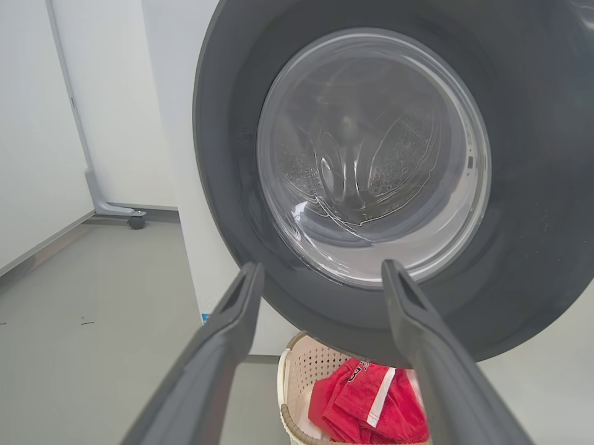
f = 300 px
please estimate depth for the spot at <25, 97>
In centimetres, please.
79.4 centimetres

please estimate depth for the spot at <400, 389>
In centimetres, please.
45.0 centimetres

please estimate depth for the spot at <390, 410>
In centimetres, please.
43.2 centimetres

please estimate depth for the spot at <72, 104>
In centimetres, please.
94.5 centimetres

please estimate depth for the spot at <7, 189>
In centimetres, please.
78.2 centimetres

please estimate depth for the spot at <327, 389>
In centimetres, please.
47.0 centimetres

